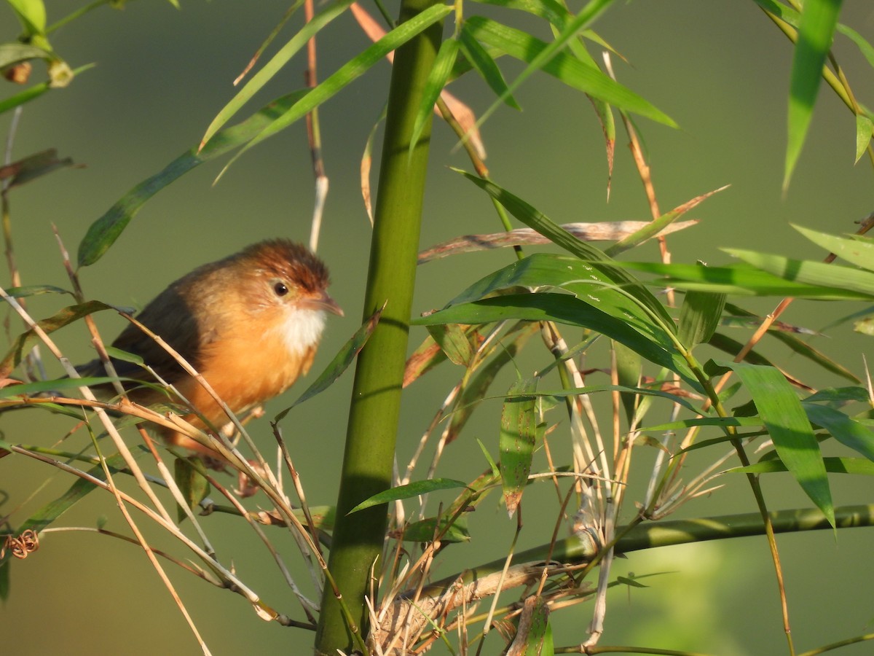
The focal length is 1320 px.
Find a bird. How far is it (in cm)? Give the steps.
Pixel: (229, 333)
Edge pixels: (130, 399), (326, 267)
Apparent size = √((326 - 130)² + (399 - 267)²) = 236 px
Actual size ≈ 7.8 cm
Distance from the camera = focal length · actual size / apparent size = 1320 · 7.8 / 236 = 43.6 cm
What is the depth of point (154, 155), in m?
0.569
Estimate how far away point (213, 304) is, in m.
0.437
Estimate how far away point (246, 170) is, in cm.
55.8
